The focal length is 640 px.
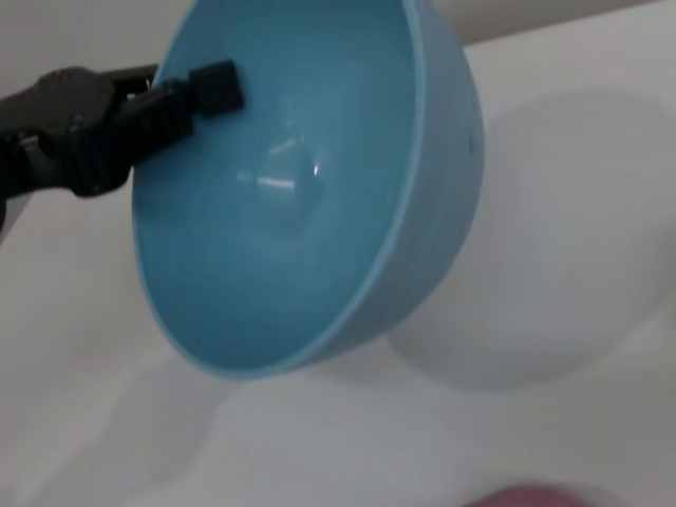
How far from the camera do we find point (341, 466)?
32.1cm

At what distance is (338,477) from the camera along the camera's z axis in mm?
323

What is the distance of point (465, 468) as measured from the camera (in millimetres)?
285

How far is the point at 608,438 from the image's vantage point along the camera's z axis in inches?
10.04

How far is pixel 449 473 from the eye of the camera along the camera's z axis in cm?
29.0

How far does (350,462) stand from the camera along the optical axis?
31.9cm
